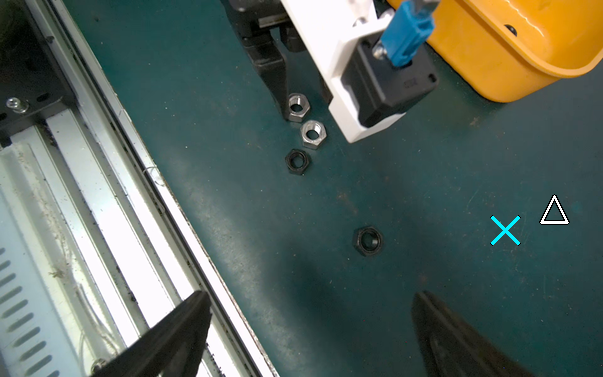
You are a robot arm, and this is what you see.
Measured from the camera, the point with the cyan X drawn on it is 8.7 inches away.
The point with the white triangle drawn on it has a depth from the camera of 9.2 inches.
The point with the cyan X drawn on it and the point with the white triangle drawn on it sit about 2.7 inches from each other.
